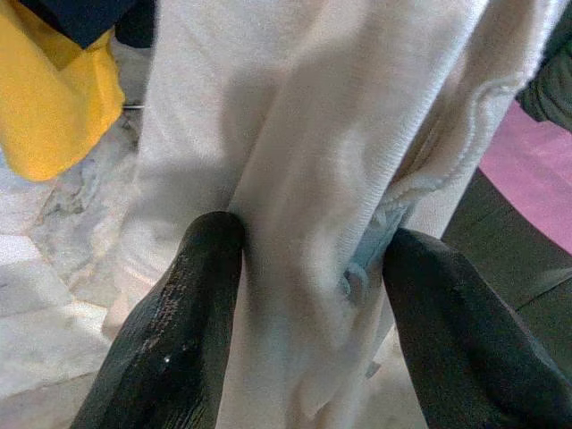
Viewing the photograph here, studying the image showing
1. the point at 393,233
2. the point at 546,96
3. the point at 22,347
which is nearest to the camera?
the point at 393,233

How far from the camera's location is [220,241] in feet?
0.266

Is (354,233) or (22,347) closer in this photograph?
(354,233)

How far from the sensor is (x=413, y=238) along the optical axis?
0.082m

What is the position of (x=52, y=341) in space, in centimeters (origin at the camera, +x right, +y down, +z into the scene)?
(-44.6, 24.0, 67.5)

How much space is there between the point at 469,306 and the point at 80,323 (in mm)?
809

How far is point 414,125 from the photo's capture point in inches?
2.61

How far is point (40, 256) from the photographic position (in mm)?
769

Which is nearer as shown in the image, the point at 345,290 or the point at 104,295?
the point at 345,290

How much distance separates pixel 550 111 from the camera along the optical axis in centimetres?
102.9

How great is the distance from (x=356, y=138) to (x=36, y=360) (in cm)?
79.8

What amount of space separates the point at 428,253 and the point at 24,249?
916 millimetres

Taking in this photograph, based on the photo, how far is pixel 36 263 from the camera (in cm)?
75.9

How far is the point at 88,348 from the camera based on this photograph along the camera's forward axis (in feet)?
2.252

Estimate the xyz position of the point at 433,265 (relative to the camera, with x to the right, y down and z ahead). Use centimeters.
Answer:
(3.0, 1.1, 7.4)

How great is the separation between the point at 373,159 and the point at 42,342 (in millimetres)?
808

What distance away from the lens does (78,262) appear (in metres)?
0.785

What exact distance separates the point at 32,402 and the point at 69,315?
0.157 meters

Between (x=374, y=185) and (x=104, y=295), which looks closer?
(x=374, y=185)

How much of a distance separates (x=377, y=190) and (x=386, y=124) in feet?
0.043

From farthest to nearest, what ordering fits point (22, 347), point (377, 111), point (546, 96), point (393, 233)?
point (546, 96) > point (22, 347) > point (393, 233) > point (377, 111)

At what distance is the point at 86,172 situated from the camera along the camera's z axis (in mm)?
942

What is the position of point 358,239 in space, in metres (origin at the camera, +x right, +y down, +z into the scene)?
(0.015, 0.005, 0.078)
